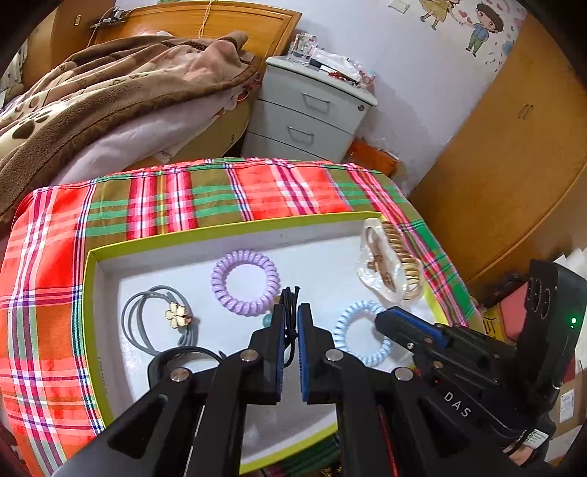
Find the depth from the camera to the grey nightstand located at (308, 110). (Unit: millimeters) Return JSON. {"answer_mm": 668}
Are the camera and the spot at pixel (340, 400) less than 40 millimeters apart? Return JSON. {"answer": false}
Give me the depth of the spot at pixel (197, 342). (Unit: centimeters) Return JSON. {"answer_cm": 13}
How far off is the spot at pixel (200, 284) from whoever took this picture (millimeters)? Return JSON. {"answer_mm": 155}
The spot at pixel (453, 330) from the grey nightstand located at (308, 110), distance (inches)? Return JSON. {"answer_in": 30}
